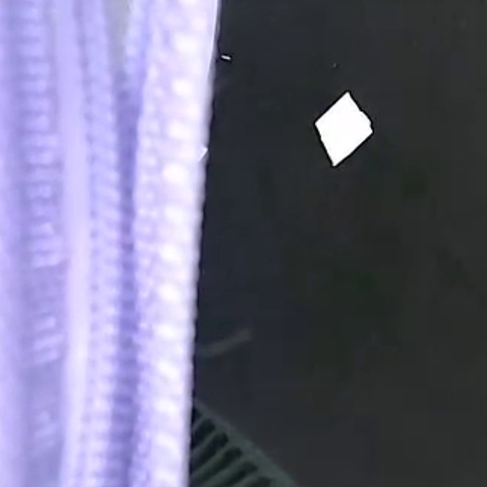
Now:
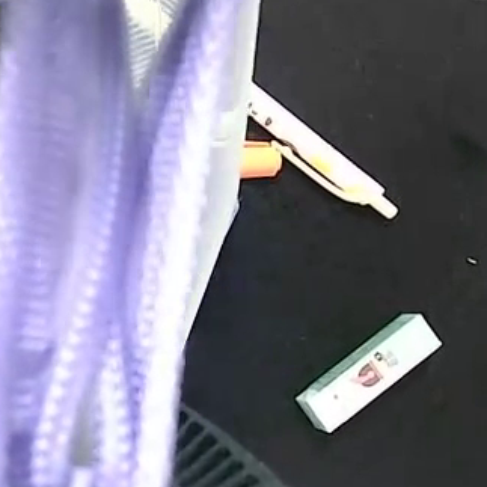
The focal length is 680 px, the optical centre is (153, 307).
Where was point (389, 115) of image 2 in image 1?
out of view
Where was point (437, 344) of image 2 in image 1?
[205, 151]
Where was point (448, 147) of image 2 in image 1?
out of view
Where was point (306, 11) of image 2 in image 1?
out of view
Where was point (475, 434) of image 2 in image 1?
[266, 236]
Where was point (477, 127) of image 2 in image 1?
out of view
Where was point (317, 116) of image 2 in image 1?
out of view
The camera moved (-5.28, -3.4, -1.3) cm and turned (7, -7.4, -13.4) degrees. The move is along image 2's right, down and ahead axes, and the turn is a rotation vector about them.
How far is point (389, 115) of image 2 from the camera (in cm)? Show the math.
Match in image 1: out of view, so can't triangulate
Estimated depth ~ 29.2 cm
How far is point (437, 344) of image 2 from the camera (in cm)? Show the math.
Match in image 1: (205, 151)
Lens distortion: small
Without the rotation = (205, 151) rotated by (-7, 7.4, 13.4) degrees = (318, 260)
Shift in x = 318 - 437 = -119 px
Pixels from centre = 318 - 153 = 165 px
Depth = (focal length * move right - pixels from centre * move ahead) / shift = (680 * (-5.28) - 165 * (-1.3)) / (-119) = (-3590.4 - (-214.5)) / (-119) = -3375.9 / (-119) = 28.4 cm
